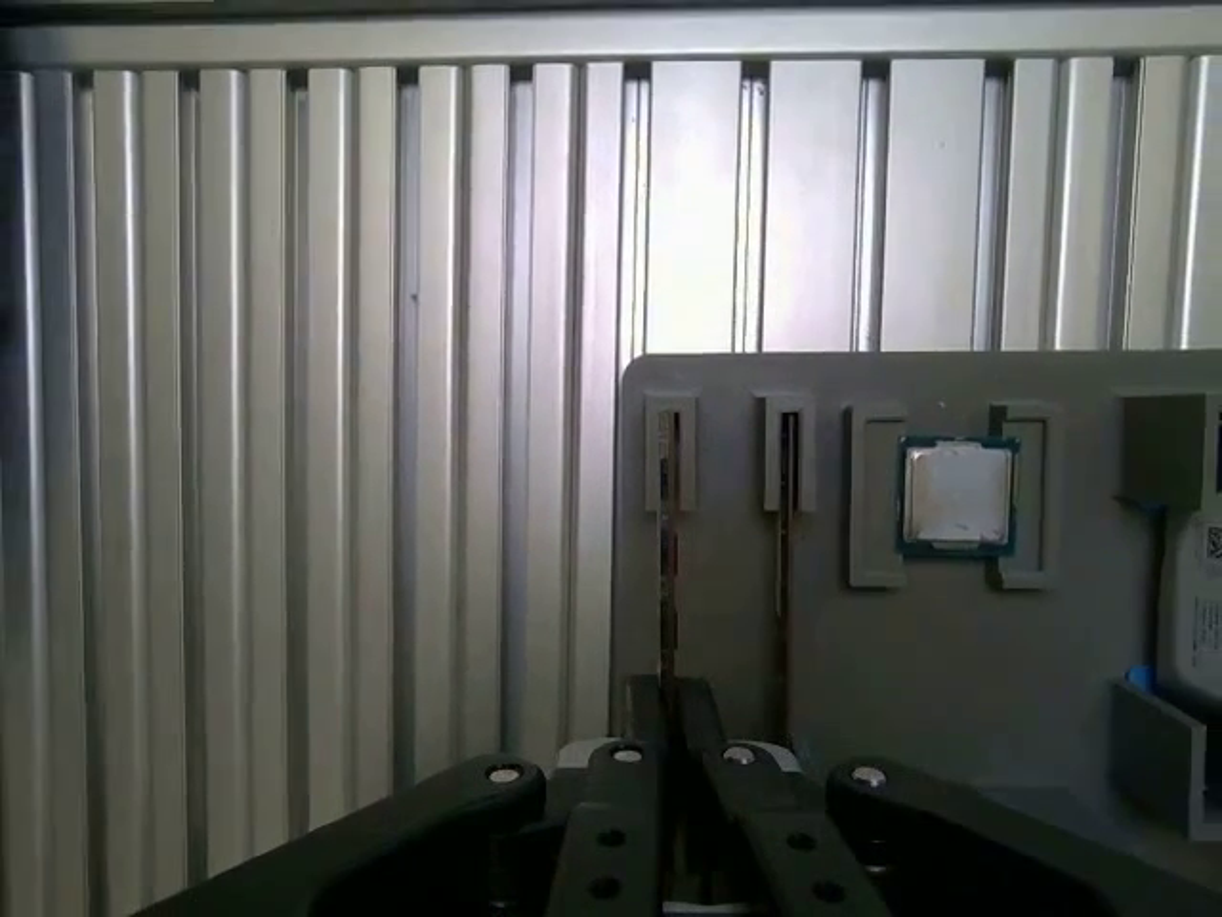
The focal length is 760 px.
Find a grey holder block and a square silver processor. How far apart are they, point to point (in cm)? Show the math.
Grey holder block: pixel (1159, 740), depth ≈ 22.1 cm
Square silver processor: pixel (957, 478), depth ≈ 23.2 cm
Difference in the image plane ≈ 9.5 cm
Depth difference = 23.2 - 22.1 = 1.1 cm
Straight-line distance = √(difference in the image plane² + depth difference²) = √(9.5² + 1.1²) = 9.6 cm
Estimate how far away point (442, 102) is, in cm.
25.7
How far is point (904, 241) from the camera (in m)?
0.247
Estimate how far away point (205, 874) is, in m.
0.280
